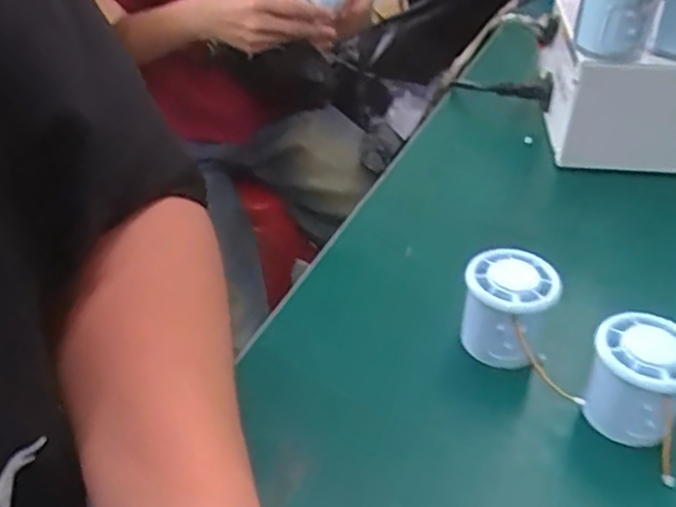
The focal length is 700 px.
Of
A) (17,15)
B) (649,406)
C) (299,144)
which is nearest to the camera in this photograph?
(17,15)

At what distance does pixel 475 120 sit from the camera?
28.74 inches

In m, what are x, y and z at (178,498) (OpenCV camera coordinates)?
(-0.058, 0.090, 0.257)

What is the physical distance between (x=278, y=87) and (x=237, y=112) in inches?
2.88

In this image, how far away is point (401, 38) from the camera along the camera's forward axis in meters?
1.174

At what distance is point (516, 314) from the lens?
16.56 inches

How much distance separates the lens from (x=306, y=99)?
3.580 feet

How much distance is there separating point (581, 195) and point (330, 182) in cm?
45.1

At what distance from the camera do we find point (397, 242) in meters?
0.567

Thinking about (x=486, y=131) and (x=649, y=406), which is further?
(x=486, y=131)

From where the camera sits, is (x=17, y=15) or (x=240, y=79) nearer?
(x=17, y=15)

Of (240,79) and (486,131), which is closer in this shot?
(486,131)

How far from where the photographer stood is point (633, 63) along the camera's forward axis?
575 millimetres

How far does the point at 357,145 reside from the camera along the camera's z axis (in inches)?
40.78

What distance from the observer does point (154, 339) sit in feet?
1.031

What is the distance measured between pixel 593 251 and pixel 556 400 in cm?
17.7

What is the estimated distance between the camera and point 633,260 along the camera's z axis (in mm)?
546

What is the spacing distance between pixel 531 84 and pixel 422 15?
491 mm

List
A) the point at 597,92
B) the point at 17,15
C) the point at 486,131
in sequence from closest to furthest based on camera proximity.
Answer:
the point at 17,15 < the point at 597,92 < the point at 486,131

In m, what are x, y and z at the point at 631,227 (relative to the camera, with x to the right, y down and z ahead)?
(0.242, -0.021, 0.579)

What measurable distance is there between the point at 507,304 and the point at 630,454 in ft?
0.365

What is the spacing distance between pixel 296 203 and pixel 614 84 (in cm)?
52.8

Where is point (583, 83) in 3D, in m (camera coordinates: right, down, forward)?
(0.217, -0.150, 0.623)
